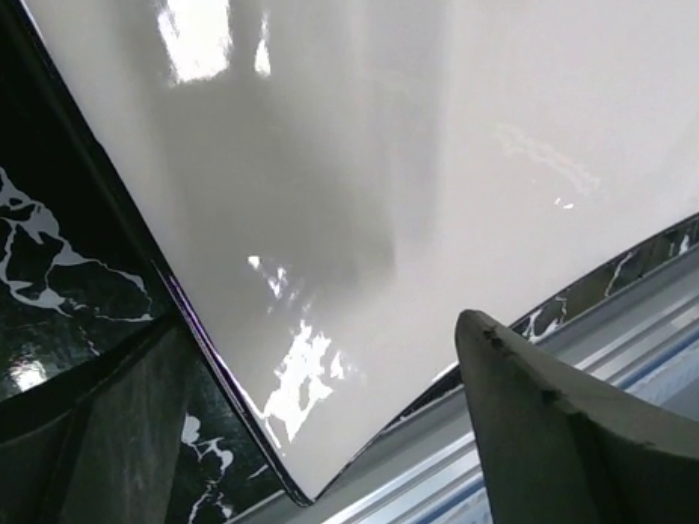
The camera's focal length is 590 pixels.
Prompt: Along the viewing direction, how far away is the spot at pixel column 113, row 249?
1. 33 centimetres
2. 22 centimetres
3. 14 centimetres
Response: 3.

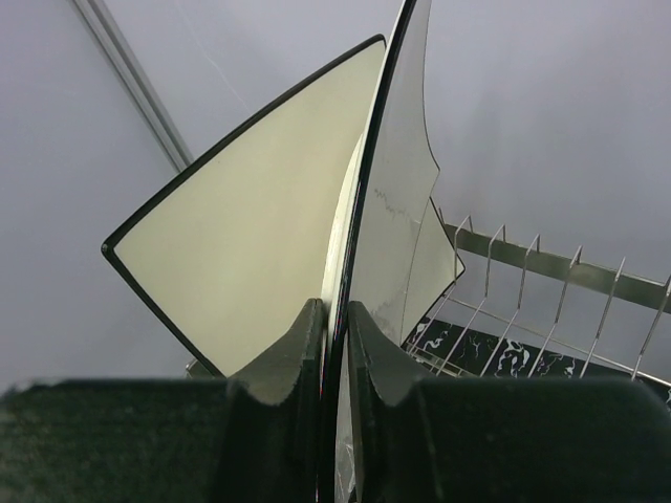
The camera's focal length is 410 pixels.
Prompt: Along the viewing direction, how far away is the spot at pixel column 128, row 255?
1. 24 centimetres
2. 17 centimetres
Response: 2.

